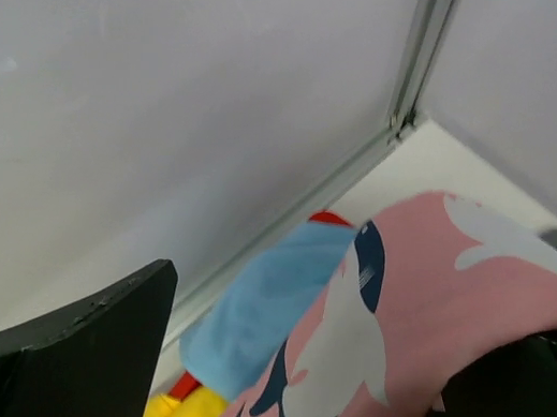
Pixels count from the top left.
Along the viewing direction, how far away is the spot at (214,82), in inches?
11.2
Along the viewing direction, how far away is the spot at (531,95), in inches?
16.1
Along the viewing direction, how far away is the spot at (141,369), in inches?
4.6
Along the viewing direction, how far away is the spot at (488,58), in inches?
16.7
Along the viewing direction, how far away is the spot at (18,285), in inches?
11.5
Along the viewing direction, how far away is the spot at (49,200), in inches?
10.2
